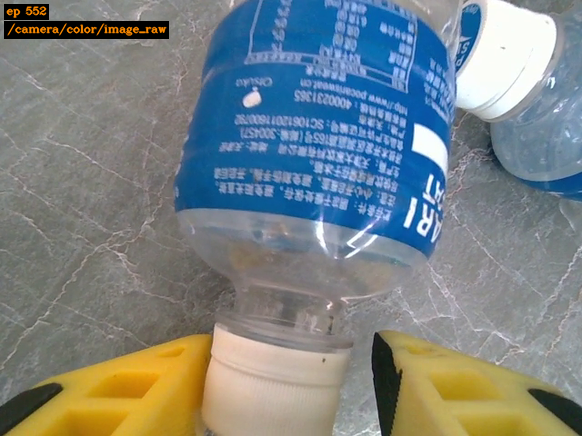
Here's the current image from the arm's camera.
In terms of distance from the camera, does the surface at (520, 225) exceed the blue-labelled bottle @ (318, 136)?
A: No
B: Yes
B
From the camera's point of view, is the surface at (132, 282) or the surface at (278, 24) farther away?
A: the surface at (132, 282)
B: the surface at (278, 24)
A
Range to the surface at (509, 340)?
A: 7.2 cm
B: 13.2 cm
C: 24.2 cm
B
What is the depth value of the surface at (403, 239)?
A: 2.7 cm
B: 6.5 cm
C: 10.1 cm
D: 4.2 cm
B
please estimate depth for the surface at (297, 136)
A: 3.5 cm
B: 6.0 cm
B
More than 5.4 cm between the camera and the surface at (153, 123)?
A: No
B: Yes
B
